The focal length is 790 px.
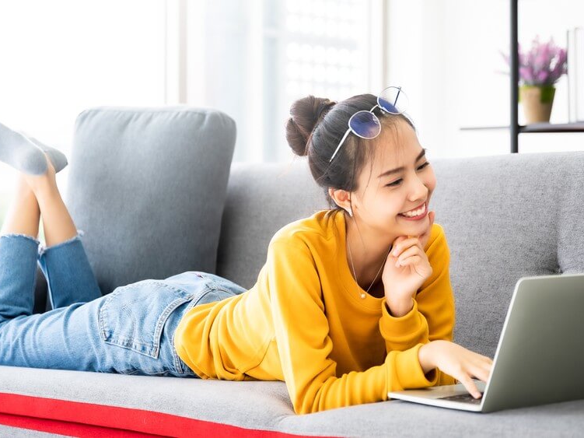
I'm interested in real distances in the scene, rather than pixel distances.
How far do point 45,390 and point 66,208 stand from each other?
2.28 feet

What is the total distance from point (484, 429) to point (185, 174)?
1.33 metres

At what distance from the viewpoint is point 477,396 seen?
1139 millimetres

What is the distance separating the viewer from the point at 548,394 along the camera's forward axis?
115 centimetres

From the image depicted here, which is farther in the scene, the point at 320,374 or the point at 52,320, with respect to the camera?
the point at 52,320

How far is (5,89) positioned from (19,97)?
0.06 meters

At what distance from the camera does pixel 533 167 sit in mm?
1754

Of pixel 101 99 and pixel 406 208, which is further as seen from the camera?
pixel 101 99

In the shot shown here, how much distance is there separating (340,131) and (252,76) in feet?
8.05

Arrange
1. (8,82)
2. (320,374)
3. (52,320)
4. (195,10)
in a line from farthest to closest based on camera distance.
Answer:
(195,10) > (8,82) > (52,320) > (320,374)

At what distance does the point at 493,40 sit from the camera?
160 inches

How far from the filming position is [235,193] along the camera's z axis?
232 cm

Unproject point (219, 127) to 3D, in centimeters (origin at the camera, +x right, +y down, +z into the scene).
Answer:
(-20, -26, 225)

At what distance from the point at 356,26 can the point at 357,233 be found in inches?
122

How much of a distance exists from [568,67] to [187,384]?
176 centimetres

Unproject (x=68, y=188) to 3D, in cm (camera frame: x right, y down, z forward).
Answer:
(-64, -9, 230)

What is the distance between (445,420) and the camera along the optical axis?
1.09 meters

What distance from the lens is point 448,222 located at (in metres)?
1.85

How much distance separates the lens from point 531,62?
8.84 feet

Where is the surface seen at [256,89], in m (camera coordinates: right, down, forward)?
(-0.17, -0.62, 3.80)

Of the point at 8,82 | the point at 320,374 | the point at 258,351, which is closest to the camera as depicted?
the point at 320,374

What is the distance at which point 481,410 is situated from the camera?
1.10 m

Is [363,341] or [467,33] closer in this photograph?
[363,341]
